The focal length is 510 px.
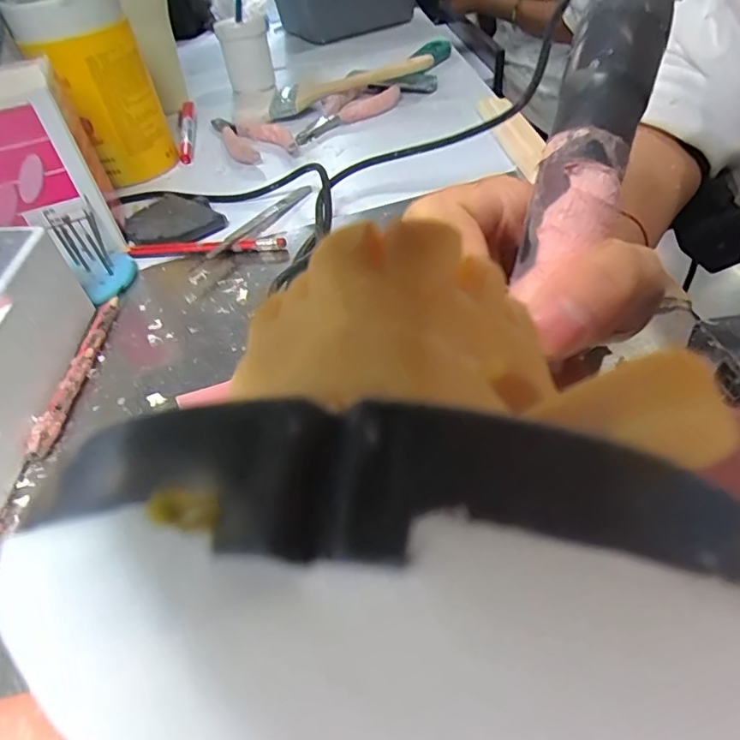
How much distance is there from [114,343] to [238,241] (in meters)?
0.103

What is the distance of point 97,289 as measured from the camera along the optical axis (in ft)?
1.048

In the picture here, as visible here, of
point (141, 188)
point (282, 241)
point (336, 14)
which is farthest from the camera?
point (336, 14)

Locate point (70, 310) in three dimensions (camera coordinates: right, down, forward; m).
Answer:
(-0.165, -0.033, 0.284)

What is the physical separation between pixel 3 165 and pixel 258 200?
15.8 cm

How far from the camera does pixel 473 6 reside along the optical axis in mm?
1140

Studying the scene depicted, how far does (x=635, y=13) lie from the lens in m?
0.156

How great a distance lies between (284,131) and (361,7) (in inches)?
14.19

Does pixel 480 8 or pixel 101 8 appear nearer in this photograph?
pixel 101 8

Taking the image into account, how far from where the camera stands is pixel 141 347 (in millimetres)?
286

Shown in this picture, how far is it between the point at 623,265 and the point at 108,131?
16.48 inches

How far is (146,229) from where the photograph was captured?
0.359 metres

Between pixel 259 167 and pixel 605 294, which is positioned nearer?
pixel 605 294

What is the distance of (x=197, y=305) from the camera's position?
306 mm

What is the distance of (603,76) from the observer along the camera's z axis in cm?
15.5

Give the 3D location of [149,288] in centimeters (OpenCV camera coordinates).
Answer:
(-14.0, -5.2, 32.5)

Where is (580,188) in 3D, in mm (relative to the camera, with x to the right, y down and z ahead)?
(61, -52, 149)

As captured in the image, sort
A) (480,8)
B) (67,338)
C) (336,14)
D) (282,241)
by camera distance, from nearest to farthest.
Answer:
1. (67,338)
2. (282,241)
3. (336,14)
4. (480,8)

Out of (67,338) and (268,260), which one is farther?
(268,260)

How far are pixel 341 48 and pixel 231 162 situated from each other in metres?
0.355

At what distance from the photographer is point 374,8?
705 mm

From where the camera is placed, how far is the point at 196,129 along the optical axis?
502 mm

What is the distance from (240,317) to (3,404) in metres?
0.120
